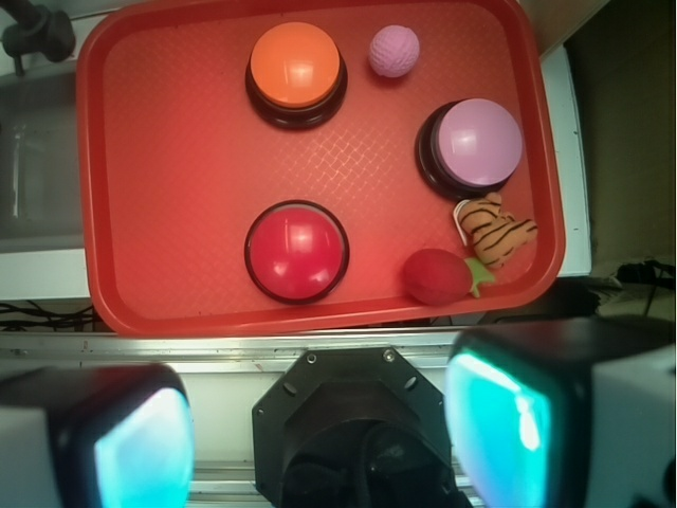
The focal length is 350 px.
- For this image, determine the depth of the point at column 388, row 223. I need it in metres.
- roughly 0.302 metres
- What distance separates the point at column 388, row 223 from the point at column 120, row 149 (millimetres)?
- roughly 246 millimetres
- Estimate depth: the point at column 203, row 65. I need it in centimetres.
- roughly 30.5 centimetres
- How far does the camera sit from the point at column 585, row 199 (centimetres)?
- roughly 31.4 centimetres
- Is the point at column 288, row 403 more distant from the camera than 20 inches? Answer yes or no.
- no
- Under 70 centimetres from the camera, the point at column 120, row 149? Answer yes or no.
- yes
